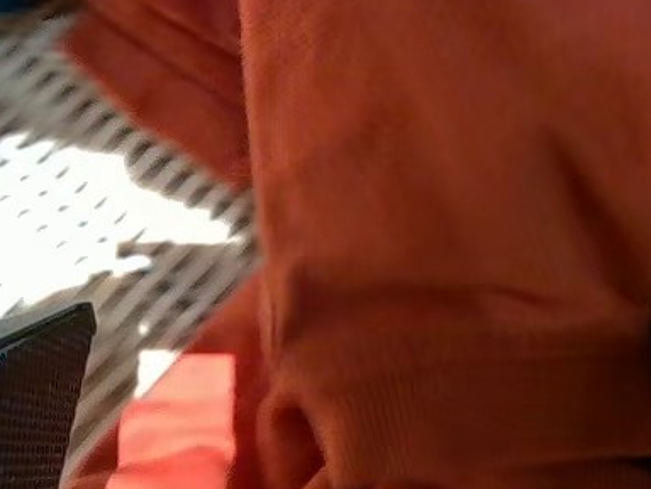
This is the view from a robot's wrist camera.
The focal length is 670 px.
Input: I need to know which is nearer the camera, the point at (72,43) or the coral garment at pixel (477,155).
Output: The nearer one is the coral garment at pixel (477,155).
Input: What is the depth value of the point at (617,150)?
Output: Close to 0.094 m.
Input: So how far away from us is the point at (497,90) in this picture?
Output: About 0.095 m.
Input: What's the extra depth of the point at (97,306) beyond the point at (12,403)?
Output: 0.042 m, approximately.
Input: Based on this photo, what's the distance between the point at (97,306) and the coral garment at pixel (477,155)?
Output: I get 0.075 m.
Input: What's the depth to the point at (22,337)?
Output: That's 0.086 m.
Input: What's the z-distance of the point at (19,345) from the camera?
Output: Depth: 0.085 m.
